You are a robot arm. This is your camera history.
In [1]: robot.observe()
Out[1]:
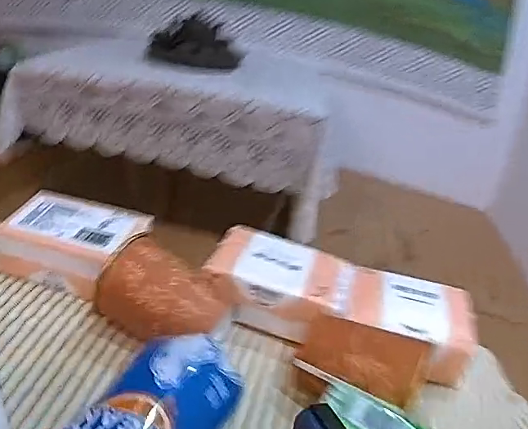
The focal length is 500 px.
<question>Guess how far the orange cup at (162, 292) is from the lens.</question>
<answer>1.1 ft.</answer>
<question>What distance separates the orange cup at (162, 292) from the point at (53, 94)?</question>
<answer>2.8 ft.</answer>
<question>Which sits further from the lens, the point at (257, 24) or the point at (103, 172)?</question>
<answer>The point at (257, 24).</answer>
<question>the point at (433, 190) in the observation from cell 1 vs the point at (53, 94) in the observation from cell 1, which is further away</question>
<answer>The point at (433, 190) in the observation from cell 1.</answer>
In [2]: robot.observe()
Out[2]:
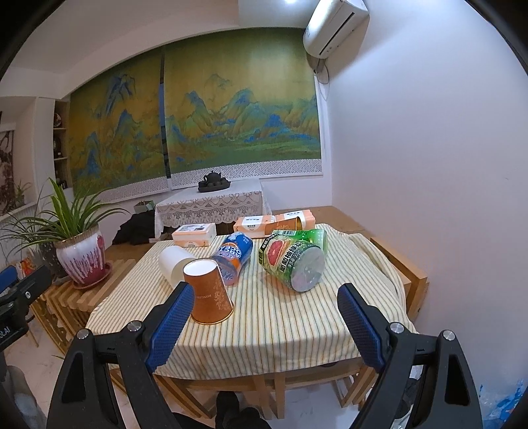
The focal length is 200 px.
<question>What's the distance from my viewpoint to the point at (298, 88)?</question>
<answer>5.1 ft.</answer>
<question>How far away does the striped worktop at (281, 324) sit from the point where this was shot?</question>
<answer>0.9 ft.</answer>
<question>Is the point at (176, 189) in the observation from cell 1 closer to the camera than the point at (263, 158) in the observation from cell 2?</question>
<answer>Yes.</answer>
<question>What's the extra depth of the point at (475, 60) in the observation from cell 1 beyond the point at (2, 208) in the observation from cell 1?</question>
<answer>1.6 ft.</answer>
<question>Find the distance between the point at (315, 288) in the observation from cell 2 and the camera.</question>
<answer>1.1 ft.</answer>
